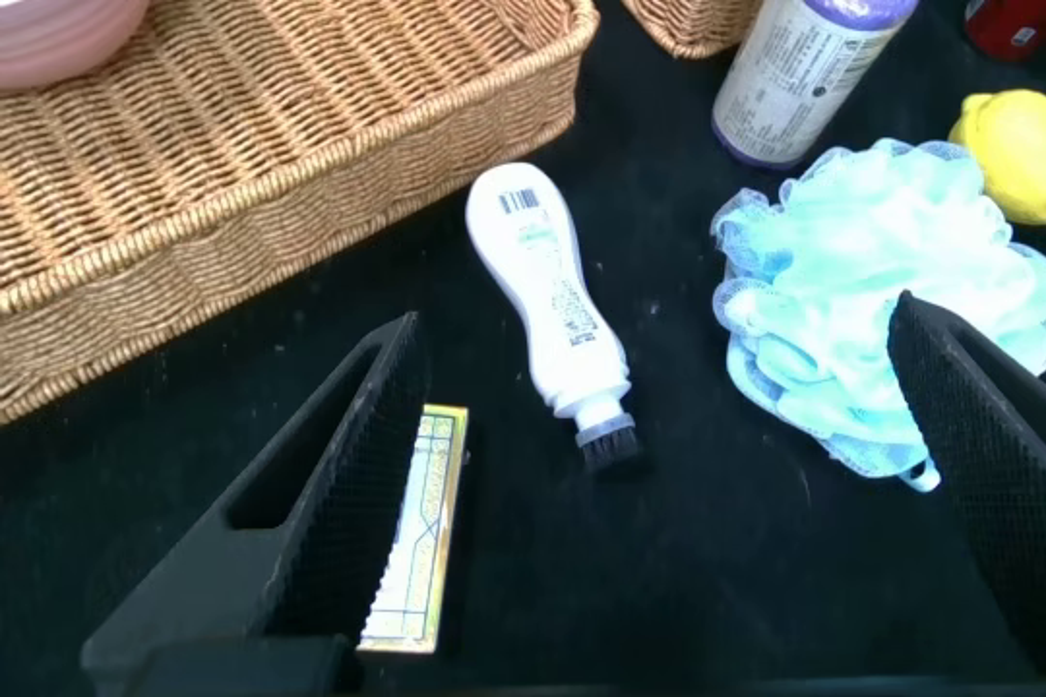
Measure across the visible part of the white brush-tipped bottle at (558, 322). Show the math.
Physical size ~ 14.8 cm
Endpoints: (496, 167), (614, 461)
Size in pixels = sqrt((614 - 496)**2 + (461 - 167)**2) = 317 px
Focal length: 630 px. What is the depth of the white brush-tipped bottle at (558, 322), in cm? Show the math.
Distance = focal length * physical size / size in pixels = 630 * 14.8 / 317 = 29.4 cm
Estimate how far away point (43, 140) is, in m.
0.281
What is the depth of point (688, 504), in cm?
28.9
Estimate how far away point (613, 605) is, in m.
0.266
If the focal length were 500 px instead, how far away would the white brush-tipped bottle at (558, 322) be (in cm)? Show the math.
Distance = focal length * physical size / size in pixels = 500 * 14.8 / 317 = 23.3 cm
